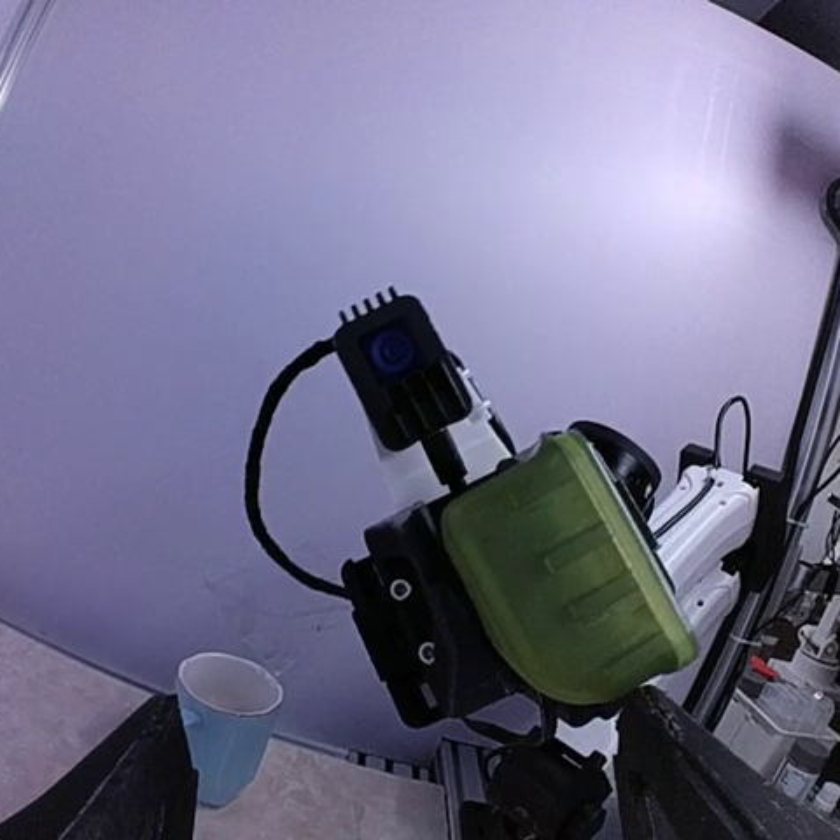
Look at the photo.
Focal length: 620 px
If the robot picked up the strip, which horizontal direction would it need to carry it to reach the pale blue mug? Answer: left
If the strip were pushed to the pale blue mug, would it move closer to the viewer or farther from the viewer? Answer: farther
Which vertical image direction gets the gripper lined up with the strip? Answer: up
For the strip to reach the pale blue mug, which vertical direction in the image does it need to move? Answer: down
